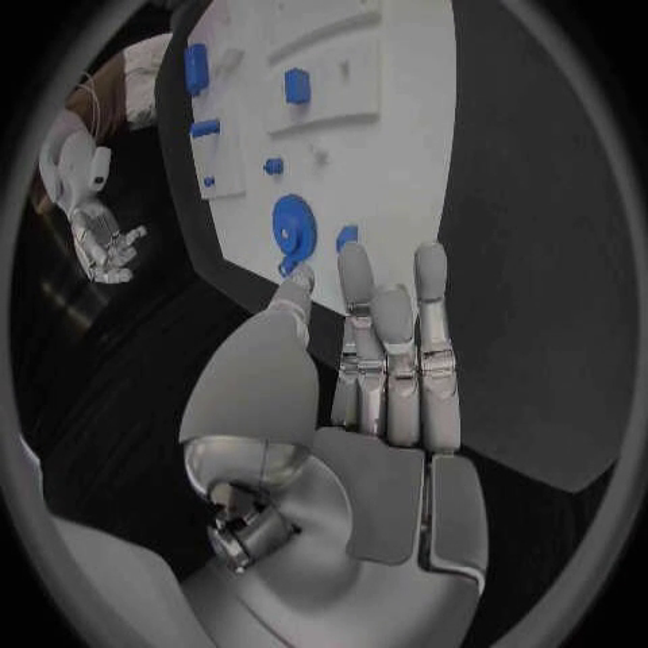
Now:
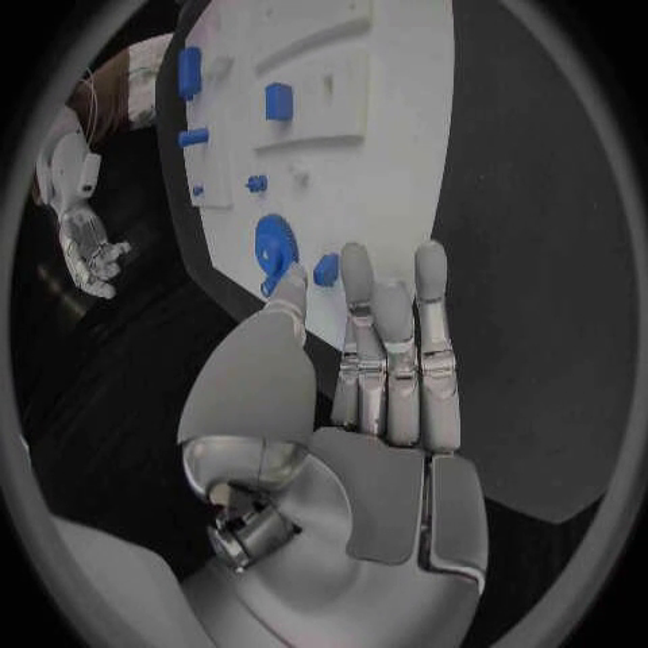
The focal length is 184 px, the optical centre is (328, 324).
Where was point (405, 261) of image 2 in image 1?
[422, 227]
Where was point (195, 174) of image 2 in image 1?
[204, 167]
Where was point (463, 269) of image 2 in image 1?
[475, 231]
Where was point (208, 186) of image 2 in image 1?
[219, 177]
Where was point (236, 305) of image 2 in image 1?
[249, 294]
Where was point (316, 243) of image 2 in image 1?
[334, 219]
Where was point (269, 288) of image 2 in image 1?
[287, 267]
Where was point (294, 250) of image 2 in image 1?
[314, 226]
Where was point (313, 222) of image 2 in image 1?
[332, 197]
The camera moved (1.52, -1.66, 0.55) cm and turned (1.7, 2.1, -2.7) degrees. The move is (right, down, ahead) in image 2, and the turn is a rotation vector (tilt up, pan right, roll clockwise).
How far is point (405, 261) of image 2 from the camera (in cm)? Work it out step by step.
Match in image 1: (422, 227)
Lens distortion: too large to triangulate
Estimated depth ≈ 12.3 cm
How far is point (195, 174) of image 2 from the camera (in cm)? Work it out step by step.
Match in image 1: (204, 167)
Lens distortion: too large to triangulate
Estimated depth ≈ 20.9 cm
